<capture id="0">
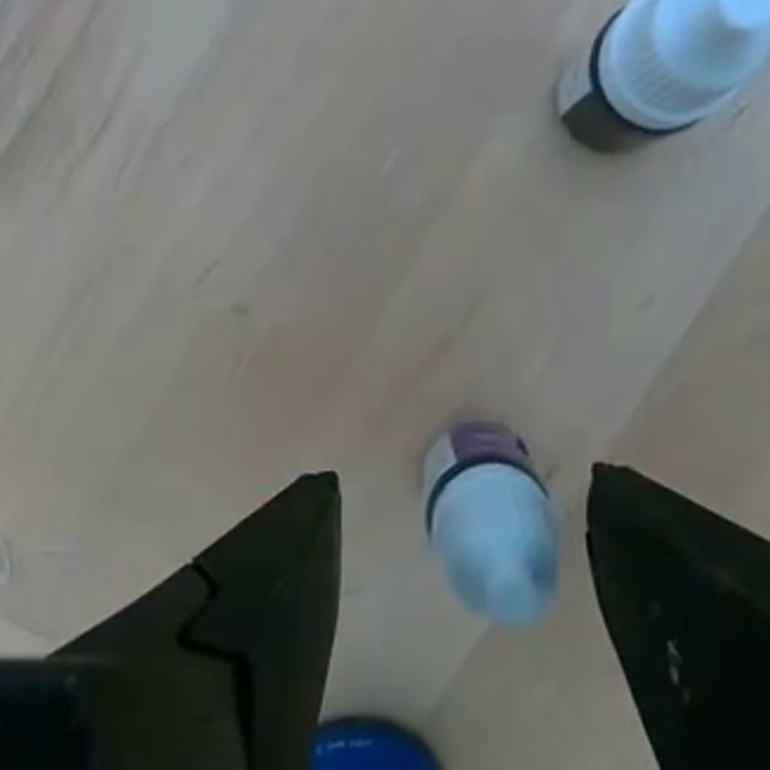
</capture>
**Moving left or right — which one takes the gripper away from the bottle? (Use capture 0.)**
left

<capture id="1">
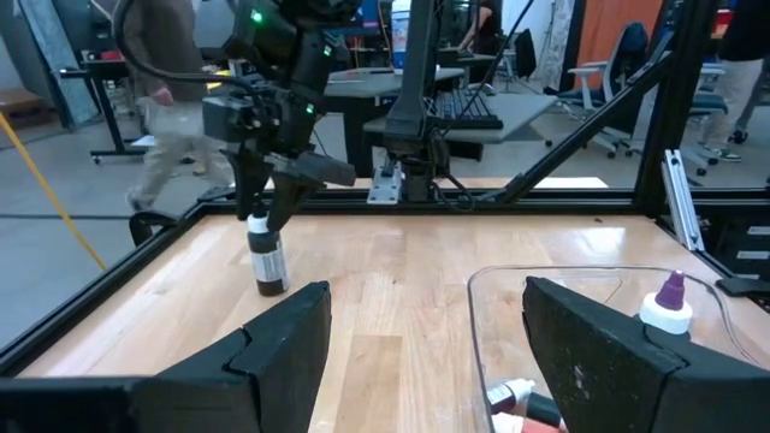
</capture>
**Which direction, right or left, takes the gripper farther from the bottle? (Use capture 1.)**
right

